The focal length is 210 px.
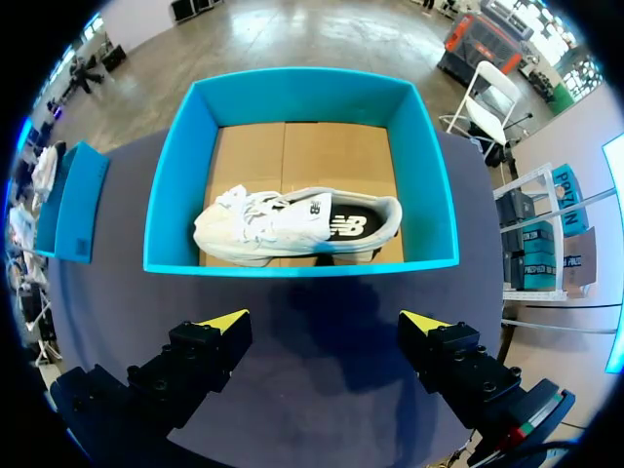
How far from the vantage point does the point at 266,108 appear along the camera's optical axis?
0.31 m

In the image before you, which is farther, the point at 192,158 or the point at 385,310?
the point at 385,310

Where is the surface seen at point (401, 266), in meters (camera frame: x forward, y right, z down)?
(0.198, 0.076, 0.027)

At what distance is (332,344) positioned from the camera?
12.22 inches

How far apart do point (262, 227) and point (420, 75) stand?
98.01 inches

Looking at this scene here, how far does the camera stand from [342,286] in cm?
32.7

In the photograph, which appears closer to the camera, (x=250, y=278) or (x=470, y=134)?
(x=250, y=278)

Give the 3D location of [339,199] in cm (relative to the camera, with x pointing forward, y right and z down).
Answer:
(26.9, 1.8, -5.4)

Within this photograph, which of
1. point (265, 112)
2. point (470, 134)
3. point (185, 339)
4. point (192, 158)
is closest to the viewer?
point (185, 339)

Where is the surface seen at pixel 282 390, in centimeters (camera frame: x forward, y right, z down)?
(28.7, -7.7, 26.7)

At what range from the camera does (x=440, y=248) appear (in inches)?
9.45

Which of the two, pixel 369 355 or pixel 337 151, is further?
pixel 337 151

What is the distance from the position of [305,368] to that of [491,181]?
2088 millimetres

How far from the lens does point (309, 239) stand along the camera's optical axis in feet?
0.70

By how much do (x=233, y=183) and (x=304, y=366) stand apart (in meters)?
0.34

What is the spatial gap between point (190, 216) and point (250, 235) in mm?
138

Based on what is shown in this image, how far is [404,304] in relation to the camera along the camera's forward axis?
1.093 feet

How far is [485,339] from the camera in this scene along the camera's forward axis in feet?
1.12

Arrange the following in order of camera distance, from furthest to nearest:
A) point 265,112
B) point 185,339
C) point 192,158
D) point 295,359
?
1. point 265,112
2. point 295,359
3. point 192,158
4. point 185,339

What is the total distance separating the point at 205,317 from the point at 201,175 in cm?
24.8

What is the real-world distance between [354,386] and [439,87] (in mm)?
2612

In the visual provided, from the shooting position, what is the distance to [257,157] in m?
0.34

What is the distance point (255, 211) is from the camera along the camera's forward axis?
240 mm
